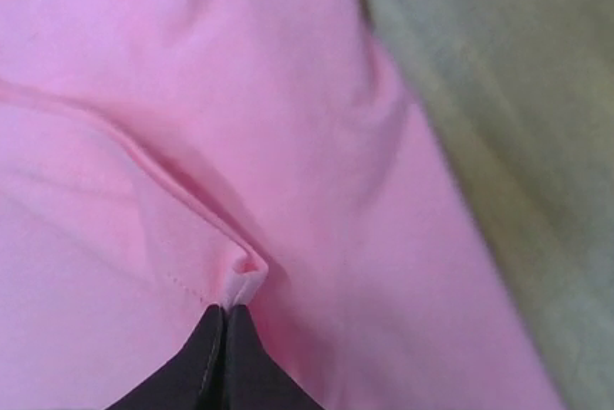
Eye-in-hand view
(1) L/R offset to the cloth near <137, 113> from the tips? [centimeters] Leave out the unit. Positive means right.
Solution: -2.9
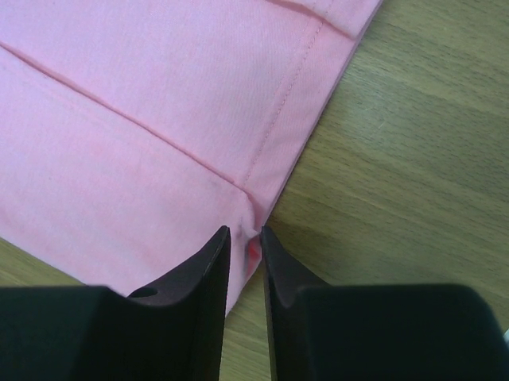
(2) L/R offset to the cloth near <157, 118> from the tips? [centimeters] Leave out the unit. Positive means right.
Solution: -4.6
